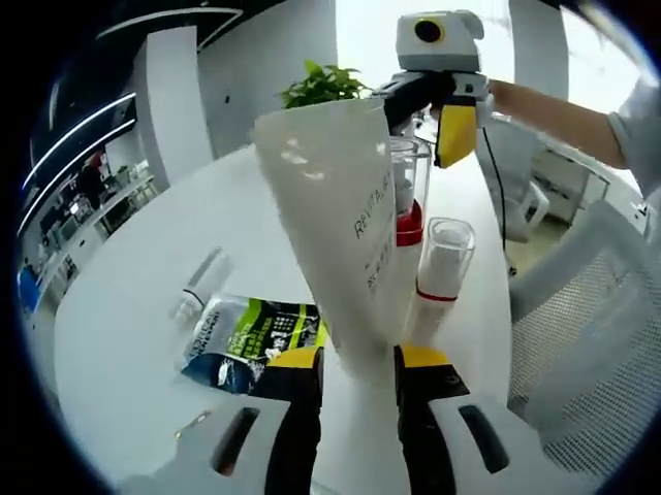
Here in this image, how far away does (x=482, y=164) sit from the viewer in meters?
1.050

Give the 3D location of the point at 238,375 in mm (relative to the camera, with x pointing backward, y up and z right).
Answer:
(-162, -114, -108)

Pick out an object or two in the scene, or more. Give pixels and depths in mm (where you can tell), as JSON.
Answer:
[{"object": "clear vial", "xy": [201, 284]}, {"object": "pump bottle", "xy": [411, 191], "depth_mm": 106}, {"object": "green-and-black sachet", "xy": [253, 335], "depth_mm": 196}, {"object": "white Revitalift tube", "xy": [341, 237]}, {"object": "smaller clear-capped bottle", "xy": [439, 273]}]

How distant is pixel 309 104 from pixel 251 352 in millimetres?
847

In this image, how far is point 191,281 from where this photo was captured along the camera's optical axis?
22.5 cm

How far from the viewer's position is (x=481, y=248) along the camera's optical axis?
0.280m

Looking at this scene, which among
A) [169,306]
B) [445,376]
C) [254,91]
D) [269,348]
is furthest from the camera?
[254,91]

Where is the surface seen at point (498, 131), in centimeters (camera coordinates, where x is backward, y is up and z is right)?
(-93.0, 72.9, 86.5)

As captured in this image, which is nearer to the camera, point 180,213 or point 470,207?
point 470,207

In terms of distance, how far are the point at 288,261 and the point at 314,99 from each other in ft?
2.325

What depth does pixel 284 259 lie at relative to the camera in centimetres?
28.6

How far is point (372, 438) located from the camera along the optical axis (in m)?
0.124

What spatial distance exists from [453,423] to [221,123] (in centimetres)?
344.2

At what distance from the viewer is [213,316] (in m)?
0.214

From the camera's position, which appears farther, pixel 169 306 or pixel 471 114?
pixel 169 306

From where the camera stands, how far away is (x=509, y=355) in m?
0.159

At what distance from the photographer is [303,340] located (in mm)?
193

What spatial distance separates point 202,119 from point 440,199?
2912 millimetres
